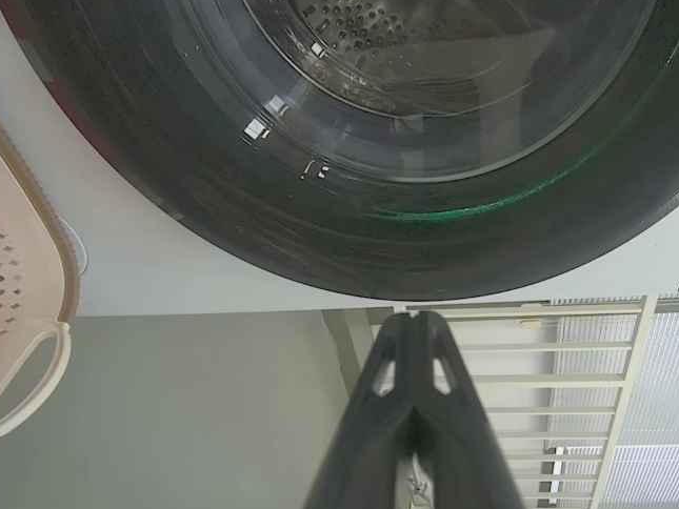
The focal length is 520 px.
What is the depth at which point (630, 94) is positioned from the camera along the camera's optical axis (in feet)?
1.064

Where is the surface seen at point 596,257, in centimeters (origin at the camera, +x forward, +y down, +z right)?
(37.0, 0.2, 19.6)

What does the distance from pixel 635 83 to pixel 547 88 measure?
60 millimetres

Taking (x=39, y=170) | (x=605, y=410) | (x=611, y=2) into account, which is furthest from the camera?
(x=605, y=410)

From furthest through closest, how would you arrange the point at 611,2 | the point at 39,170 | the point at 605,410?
1. the point at 605,410
2. the point at 39,170
3. the point at 611,2

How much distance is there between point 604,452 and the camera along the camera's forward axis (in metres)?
1.910

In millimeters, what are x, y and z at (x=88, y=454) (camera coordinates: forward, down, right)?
(734, 275, -339)

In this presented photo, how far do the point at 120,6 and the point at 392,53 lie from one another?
18.0cm

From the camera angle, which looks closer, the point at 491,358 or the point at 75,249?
the point at 75,249

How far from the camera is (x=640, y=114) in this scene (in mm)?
323

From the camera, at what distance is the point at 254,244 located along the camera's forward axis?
0.420 metres

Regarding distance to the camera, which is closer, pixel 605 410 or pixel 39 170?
pixel 39 170

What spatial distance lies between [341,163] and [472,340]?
4.757 feet

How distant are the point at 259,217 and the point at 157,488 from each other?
69.2 centimetres

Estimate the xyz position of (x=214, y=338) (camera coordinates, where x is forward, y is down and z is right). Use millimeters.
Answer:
(1080, 172, -249)

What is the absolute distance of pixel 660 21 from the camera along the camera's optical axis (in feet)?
0.968

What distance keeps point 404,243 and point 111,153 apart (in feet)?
0.730

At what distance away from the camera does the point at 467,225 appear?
40.5 centimetres

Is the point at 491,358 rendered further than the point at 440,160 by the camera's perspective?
Yes

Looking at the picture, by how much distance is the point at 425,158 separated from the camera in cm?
41.5

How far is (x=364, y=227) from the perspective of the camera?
0.425m

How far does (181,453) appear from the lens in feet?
3.202

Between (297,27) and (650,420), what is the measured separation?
2206 mm
